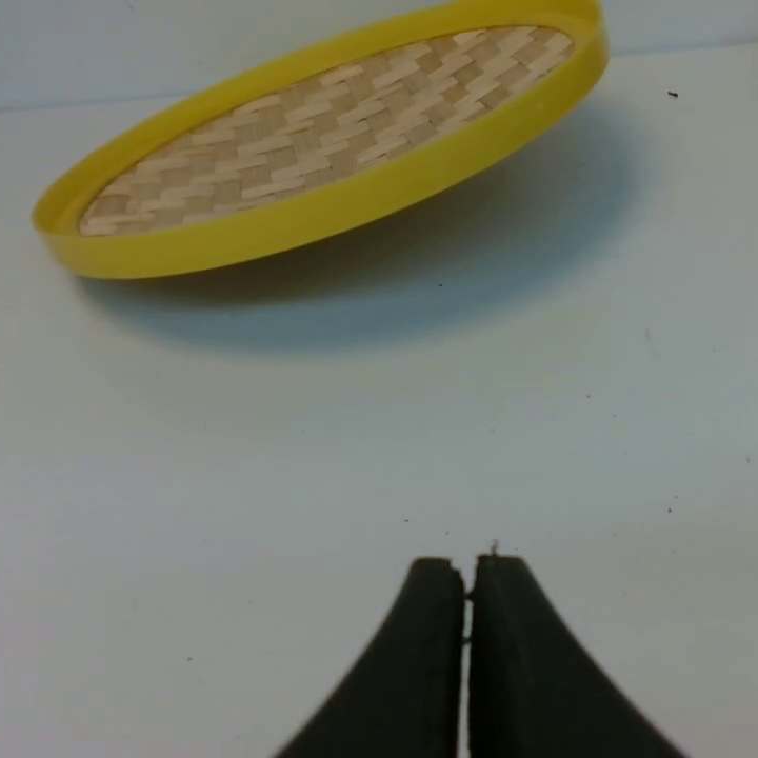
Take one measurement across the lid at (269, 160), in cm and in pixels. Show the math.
Real span: about 22.2 cm
Edges: (48, 246), (603, 33)
Apparent span = sqrt((603 - 48)^2 + (246 - 33)^2) = 594 px
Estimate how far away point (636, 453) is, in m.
0.316
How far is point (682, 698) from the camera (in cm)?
25.0
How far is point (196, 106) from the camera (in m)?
0.489
